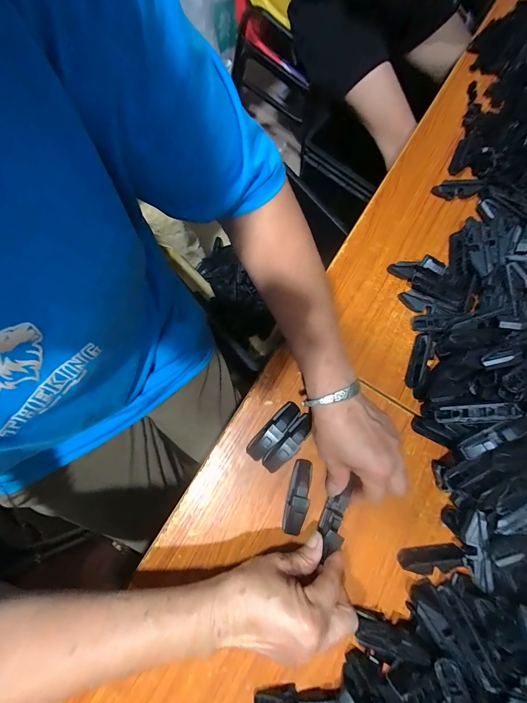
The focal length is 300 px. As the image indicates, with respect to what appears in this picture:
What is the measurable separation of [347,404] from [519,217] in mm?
398

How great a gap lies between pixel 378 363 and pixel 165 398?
0.295m

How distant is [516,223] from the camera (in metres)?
0.413

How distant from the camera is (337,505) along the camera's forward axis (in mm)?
325

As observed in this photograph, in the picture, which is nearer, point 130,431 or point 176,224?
point 130,431

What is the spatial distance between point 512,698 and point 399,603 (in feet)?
0.341

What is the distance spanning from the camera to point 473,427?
0.328 metres

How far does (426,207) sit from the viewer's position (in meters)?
0.436

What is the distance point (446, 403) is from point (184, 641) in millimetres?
332

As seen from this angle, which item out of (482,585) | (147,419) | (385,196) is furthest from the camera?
(147,419)

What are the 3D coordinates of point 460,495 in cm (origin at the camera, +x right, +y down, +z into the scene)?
(22.2, 16.3, 33.5)

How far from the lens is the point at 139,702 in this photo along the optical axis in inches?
11.21

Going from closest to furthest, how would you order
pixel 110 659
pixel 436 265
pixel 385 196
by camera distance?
1. pixel 110 659
2. pixel 436 265
3. pixel 385 196

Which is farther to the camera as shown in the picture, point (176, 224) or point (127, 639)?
point (176, 224)

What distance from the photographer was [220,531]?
0.317 m

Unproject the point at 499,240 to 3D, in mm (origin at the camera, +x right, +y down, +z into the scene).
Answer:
(315, -149, 396)

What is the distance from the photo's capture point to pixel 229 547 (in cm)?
31.6

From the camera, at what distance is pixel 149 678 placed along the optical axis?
288 millimetres

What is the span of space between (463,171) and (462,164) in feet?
0.034

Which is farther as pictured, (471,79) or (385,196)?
(471,79)

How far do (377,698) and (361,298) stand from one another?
1.384ft

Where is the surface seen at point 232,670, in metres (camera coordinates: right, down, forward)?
(-0.030, 0.313, 0.291)

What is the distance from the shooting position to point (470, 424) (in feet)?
1.082
